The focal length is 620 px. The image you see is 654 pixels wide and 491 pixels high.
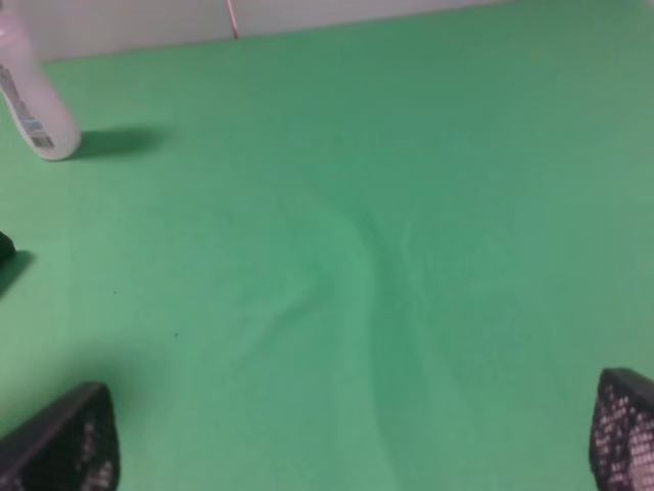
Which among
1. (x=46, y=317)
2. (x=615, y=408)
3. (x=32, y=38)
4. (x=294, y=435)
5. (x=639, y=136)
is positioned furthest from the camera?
(x=32, y=38)

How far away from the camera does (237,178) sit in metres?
0.514

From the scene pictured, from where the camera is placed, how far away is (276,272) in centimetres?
44.5

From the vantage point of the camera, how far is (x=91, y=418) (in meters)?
0.095

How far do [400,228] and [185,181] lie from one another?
18.4 centimetres

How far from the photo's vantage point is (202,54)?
0.639 m

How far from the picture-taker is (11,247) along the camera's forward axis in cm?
47.6

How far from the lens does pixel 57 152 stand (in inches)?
21.28

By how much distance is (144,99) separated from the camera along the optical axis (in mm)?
596

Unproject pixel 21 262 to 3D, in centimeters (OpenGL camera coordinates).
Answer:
(-23.0, -1.2, -47.1)

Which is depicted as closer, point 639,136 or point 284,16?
point 639,136

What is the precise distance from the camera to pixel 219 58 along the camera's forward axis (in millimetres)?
632

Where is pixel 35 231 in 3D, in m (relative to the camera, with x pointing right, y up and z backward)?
(-0.230, 0.012, -0.492)

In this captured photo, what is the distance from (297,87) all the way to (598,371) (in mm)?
365

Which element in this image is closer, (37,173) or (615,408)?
(615,408)

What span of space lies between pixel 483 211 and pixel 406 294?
0.097 meters

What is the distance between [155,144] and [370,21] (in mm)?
265

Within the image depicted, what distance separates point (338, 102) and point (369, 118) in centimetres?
3.7

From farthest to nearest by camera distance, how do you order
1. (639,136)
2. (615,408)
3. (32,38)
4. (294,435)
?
(32,38) > (639,136) > (294,435) > (615,408)

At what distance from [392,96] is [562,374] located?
11.79 inches

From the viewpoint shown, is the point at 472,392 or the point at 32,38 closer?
the point at 472,392

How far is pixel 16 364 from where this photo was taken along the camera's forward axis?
1.354 feet

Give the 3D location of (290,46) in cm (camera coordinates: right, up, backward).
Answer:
(-3.9, 20.4, -63.7)
